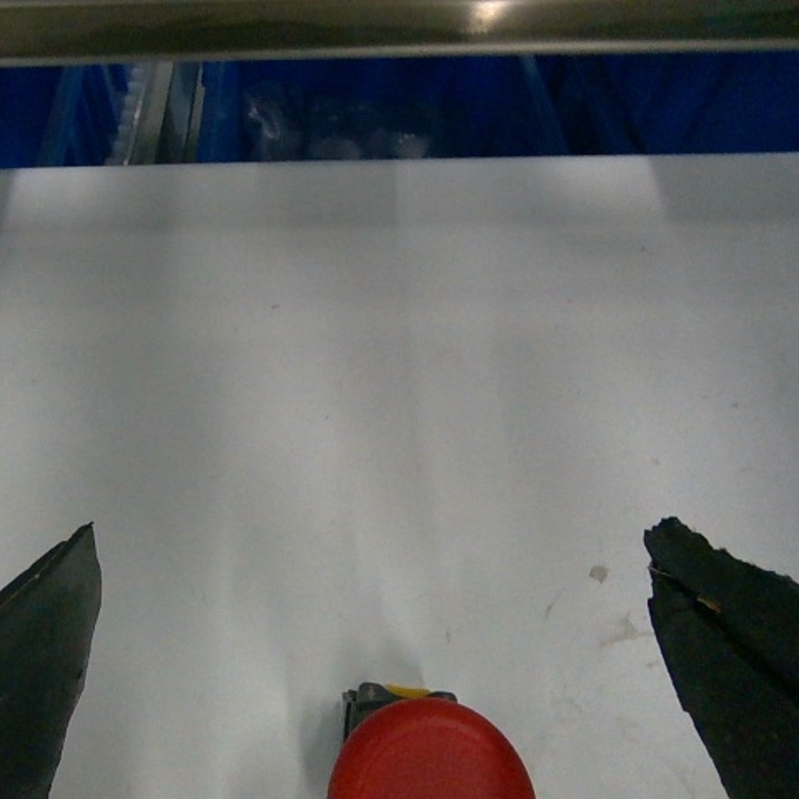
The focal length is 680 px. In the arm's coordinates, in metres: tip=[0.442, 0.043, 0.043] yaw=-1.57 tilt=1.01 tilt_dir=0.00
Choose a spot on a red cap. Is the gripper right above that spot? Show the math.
Red cap: pixel (431, 754)
Where the gripper would land: (352, 663)
Error right in the picture ≈ 0.011 m
Error up in the picture ≈ -0.024 m
Picture right, in the arm's axes = (cos(yaw), sin(yaw)) = (cos(-1.57), sin(-1.57)) = (0.001, -1.000)
Picture up, in the arm's axes = (-sin(yaw), cos(yaw)) = (1.000, 0.001)
Move = error right × picture right + error up × picture up = 0.011 × (0.001, -1.000) + (-0.024) × (1.000, 0.001) = (-0.024, -0.011) m
New position = tip + move = (0.442, 0.043) + (-0.024, -0.011) = (0.418, 0.032) m
Distance to move = √((-0.024)² + (-0.011)²) = 0.026 m
Lined up (within 0.02 m)? 0.026 ≥ 0.02, so no
